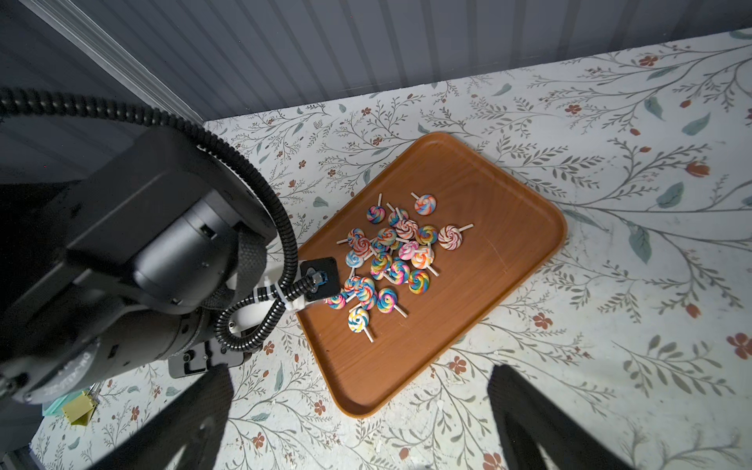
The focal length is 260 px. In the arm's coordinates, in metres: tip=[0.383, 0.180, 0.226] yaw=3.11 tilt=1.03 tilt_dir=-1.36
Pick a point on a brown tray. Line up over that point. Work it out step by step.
Brown tray: pixel (518, 234)
Where the gripper would land: (442, 389)
Offset right in the image ≈ 0.102 m
Offset up in the image ≈ 0.138 m
Image right, in the arm's axes = (cos(yaw), sin(yaw)) = (cos(3.11), sin(3.11)) = (-1.000, 0.032)
Image up, in the arm's axes = (-sin(yaw), cos(yaw)) = (-0.032, -1.000)
Move = offset right × image right + offset up × image up = 0.102 × (-1.000, 0.032) + 0.138 × (-0.032, -1.000) = (-0.106, -0.135) m
New position = tip + move = (0.383, 0.180) + (-0.106, -0.135) = (0.277, 0.045) m
Length of the move = √((-0.106)² + (-0.135)²) = 0.172 m
Lined up already (within 0.02 m)? 0.172 ≥ 0.02, so no
